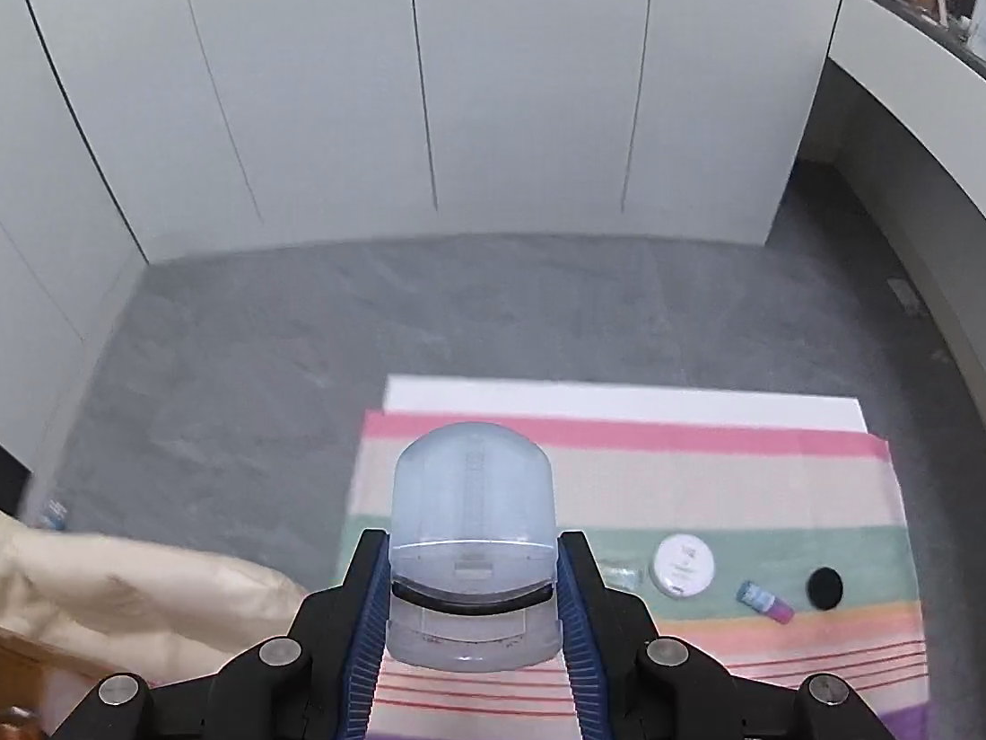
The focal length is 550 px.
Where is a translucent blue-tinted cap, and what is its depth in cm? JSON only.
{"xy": [473, 521], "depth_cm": 11.9}
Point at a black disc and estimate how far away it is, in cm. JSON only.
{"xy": [824, 588], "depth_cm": 43.2}
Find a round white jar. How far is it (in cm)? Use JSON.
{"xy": [685, 566], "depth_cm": 45.2}
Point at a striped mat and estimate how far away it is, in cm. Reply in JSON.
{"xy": [776, 652], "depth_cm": 41.1}
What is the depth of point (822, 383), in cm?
112.7
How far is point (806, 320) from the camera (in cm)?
123.9
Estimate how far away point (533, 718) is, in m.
0.401
